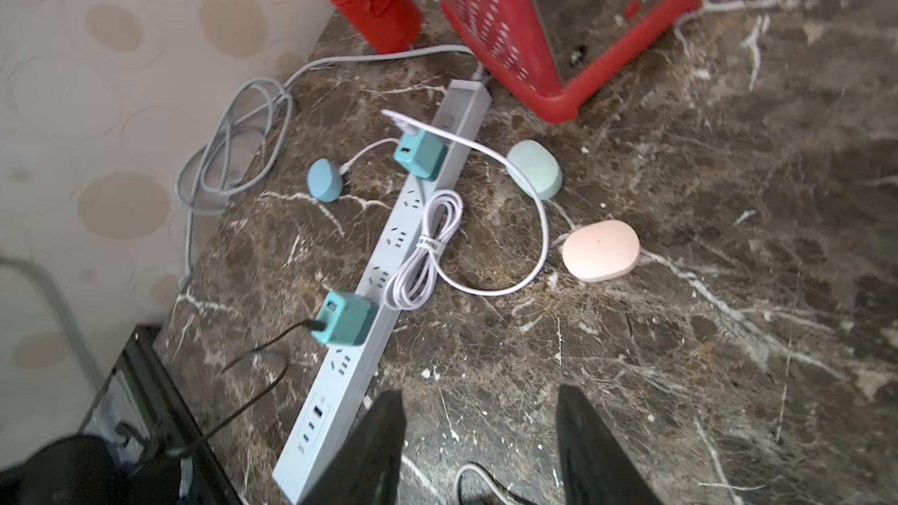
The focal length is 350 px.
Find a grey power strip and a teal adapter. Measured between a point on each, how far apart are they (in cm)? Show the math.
Grey power strip: at (338, 390), depth ~ 33.4 cm
Teal adapter: at (348, 311), depth ~ 31.2 cm
Gap across the image ~ 8.0 cm
Depth gap = 33.4 - 31.2 = 2.2 cm
Total distance = sqrt(gap across the image**2 + depth gap**2) = sqrt(8.0**2 + 2.2**2) = 8.3 cm
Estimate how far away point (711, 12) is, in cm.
32.5
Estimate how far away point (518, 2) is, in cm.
24.6
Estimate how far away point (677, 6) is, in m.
0.307
